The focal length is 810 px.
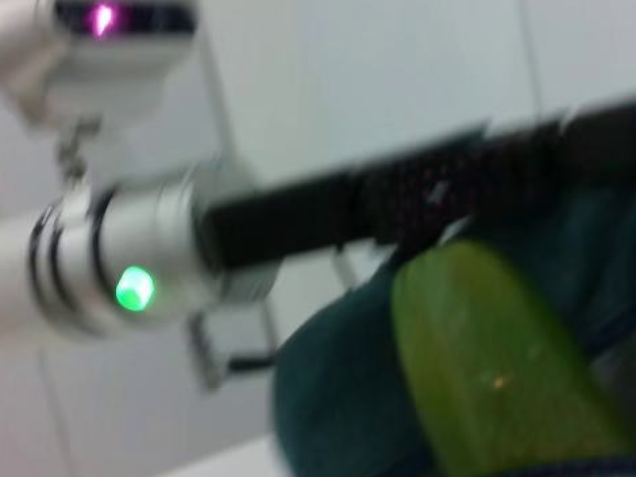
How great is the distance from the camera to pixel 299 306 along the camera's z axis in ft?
4.00

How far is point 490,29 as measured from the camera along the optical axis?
2.001ft

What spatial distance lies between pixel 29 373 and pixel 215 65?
1.892 feet

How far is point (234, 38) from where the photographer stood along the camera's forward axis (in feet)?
3.66

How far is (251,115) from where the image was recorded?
1142 millimetres

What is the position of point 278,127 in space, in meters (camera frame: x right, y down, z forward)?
(-0.050, -0.143, 1.060)

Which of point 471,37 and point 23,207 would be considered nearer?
point 471,37

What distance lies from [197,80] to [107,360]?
478mm

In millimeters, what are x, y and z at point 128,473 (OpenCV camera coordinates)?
(-320, 399, 1394)

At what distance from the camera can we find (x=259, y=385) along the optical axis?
1.42 meters

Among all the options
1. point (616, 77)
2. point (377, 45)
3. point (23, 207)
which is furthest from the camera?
point (23, 207)

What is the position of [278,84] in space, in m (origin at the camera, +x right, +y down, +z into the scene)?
(-0.048, -0.189, 1.013)

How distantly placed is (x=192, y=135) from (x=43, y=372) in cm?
45.1

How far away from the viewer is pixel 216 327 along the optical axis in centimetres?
138.1

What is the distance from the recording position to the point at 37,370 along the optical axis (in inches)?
52.45

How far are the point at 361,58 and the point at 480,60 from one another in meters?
0.19

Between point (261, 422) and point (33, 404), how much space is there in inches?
14.83

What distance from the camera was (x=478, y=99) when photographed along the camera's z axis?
2.121 feet

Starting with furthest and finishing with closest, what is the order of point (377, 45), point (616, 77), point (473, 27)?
point (377, 45), point (473, 27), point (616, 77)

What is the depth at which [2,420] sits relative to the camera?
1.34m

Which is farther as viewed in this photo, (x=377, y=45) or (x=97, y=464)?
(x=97, y=464)

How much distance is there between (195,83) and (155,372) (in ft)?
1.58
